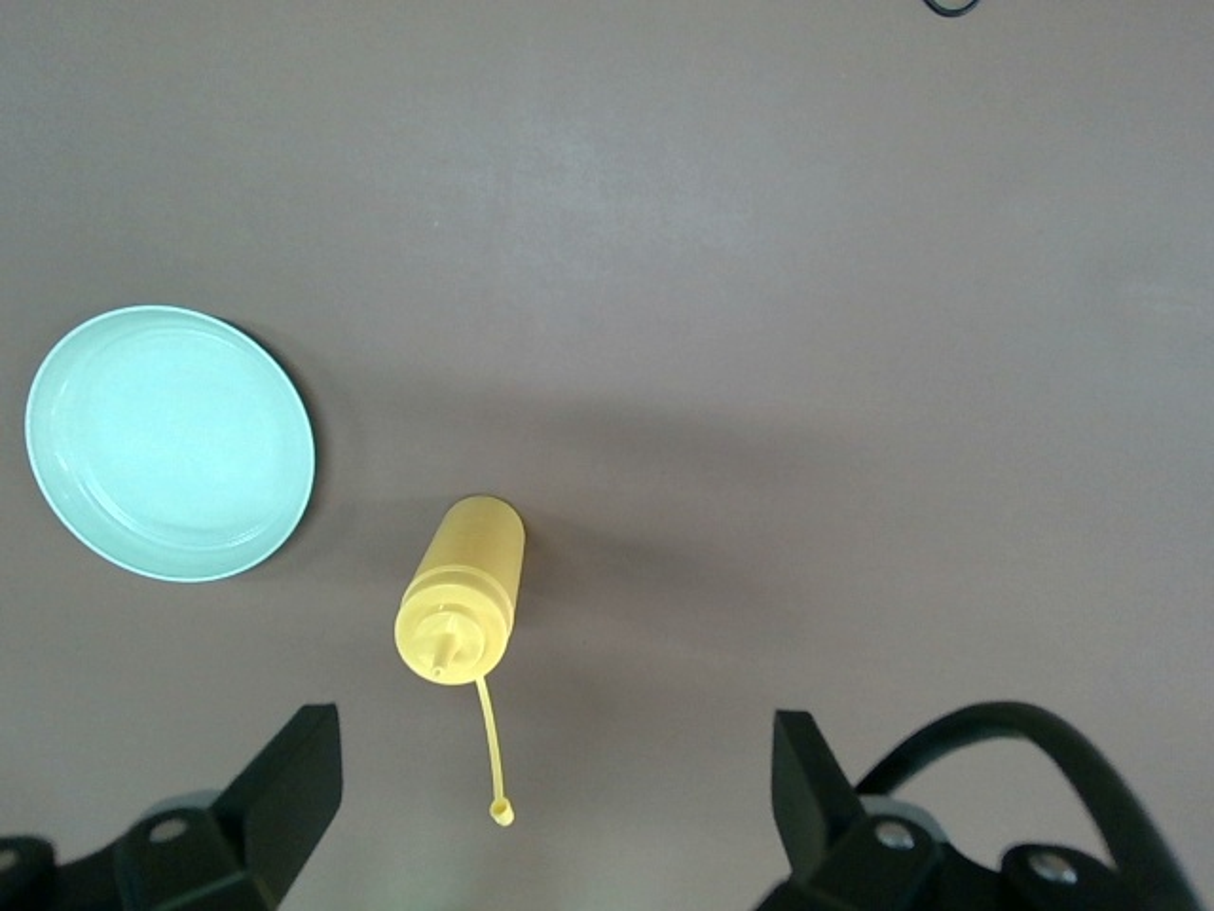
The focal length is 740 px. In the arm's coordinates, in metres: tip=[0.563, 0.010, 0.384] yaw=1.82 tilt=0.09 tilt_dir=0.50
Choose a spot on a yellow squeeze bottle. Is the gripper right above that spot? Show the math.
Yellow squeeze bottle: at (458, 606)
Spot straight below the gripper: (579, 434)
Offset right in the picture ≈ -0.068 m
Offset up in the picture ≈ -0.070 m
Picture right, in the arm's axes = (cos(yaw), sin(yaw)) = (cos(1.82), sin(1.82)) = (-0.247, 0.969)
Picture up, in the arm's axes = (-sin(yaw), cos(yaw)) = (-0.969, -0.247)
Move = offset right × picture right + offset up × picture up = -0.068 × (-0.247, 0.969) + (-0.070) × (-0.969, -0.247) = (0.085, -0.049) m
New position = tip + move = (0.563, 0.010) + (0.085, -0.049) = (0.648, -0.039) m
Distance to move = √(0.085² + (-0.049)²) = 0.098 m
Lined up (within 0.02 m)? 0.098 ≥ 0.02, so no
